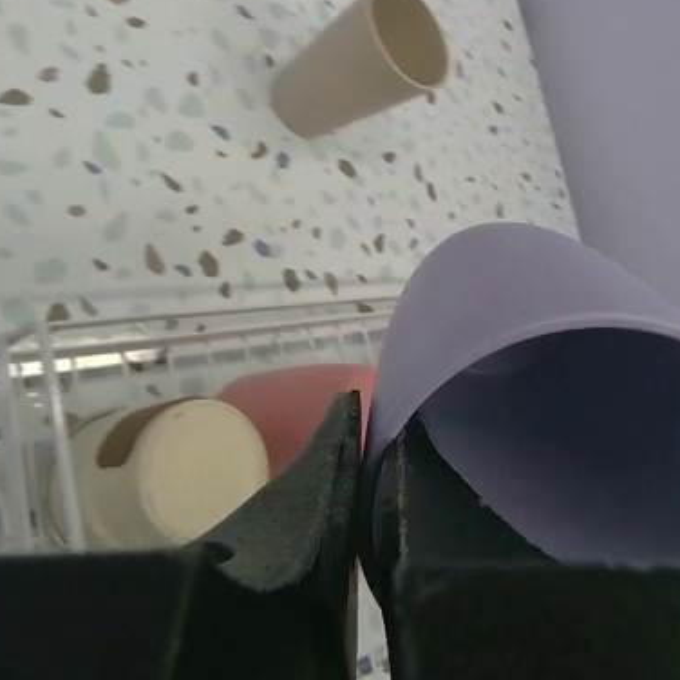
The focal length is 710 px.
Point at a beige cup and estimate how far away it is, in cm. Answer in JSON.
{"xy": [380, 55], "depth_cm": 48.2}
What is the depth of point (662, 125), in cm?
89.9
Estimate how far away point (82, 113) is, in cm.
44.3
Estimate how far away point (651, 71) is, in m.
0.906
